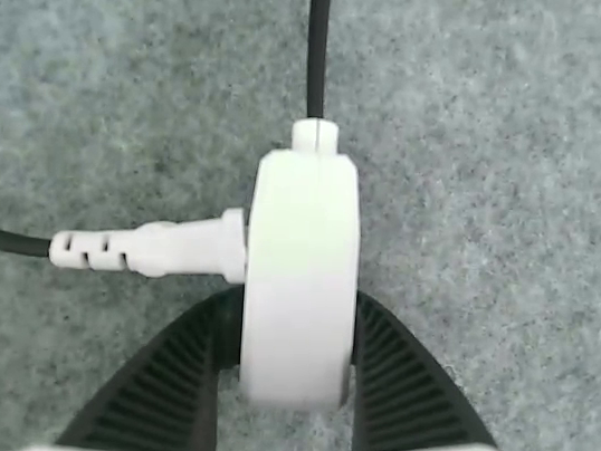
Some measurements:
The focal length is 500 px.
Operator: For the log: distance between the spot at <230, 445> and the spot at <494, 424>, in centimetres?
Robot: 6.5
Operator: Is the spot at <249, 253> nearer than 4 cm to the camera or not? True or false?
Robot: False.
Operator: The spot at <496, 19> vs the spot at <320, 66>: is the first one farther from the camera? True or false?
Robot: True.
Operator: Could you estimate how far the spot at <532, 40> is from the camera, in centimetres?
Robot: 12.7
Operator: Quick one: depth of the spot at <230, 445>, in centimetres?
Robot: 11.1
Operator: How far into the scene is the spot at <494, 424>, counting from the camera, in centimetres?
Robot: 12.4
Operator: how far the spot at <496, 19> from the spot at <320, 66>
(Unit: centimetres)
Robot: 5.4
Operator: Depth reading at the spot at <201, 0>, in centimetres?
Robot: 11.0
